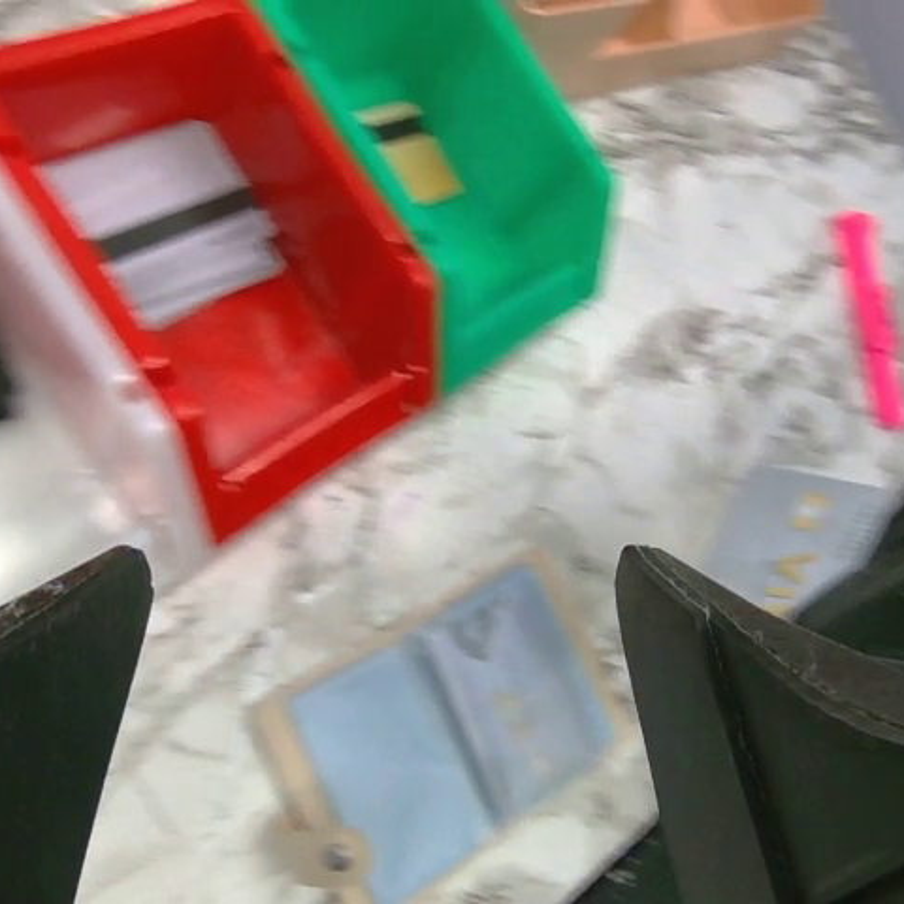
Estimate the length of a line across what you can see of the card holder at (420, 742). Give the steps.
Real span ≈ 16.2 cm
Edge pixels: (284, 829), (594, 658)
Span in the image = √((594 - 284)² + (829 - 658)²) = 354 px
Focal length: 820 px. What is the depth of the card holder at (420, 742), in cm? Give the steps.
Depth = focal length × real span / span in the image = 820 × 16.2 / 354 = 37.5 cm
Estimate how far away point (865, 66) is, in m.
0.645
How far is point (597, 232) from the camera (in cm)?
40.0
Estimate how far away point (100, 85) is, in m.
0.301
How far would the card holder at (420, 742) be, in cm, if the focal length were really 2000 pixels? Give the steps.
Depth = focal length × real span / span in the image = 2000 × 16.2 / 354 = 91.5 cm
